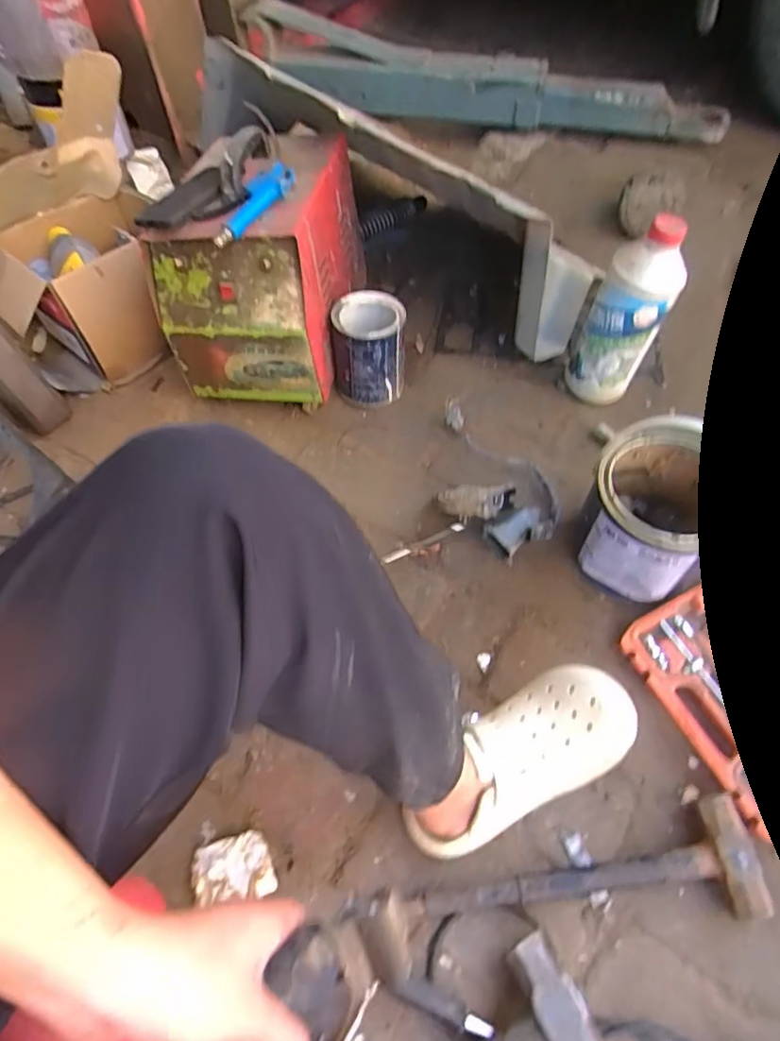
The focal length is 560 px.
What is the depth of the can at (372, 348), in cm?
86.2
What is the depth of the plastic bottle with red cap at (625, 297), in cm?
77.3
